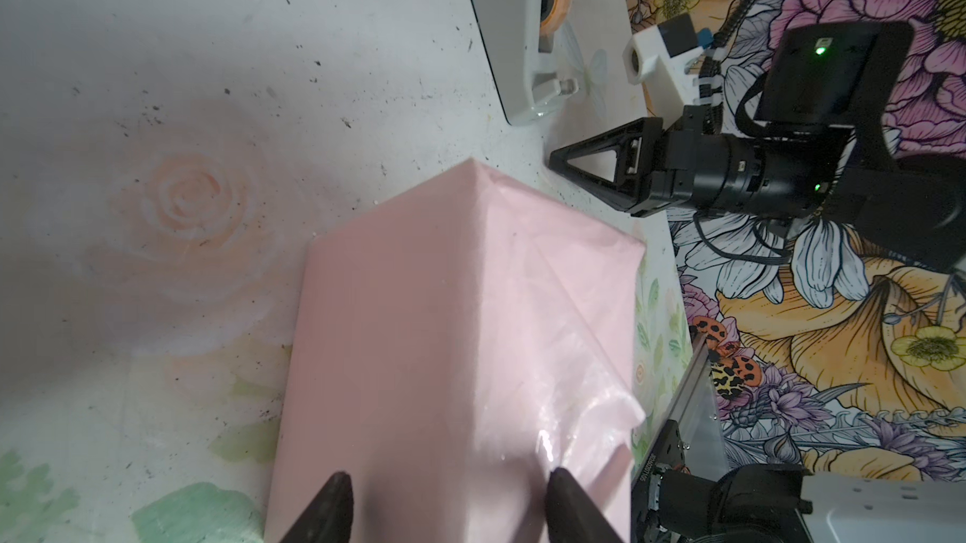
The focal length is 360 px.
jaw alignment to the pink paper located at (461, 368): right 0 cm; up 4 cm
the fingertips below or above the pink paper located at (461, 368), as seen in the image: below
